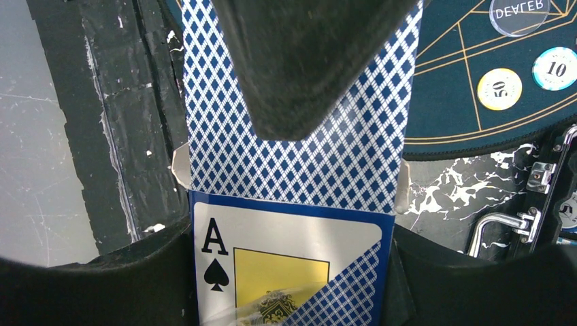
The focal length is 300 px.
the yellow chip near 499,87 width estimate (m) = 0.041
depth to the yellow chip near 499,87 (m) = 0.285
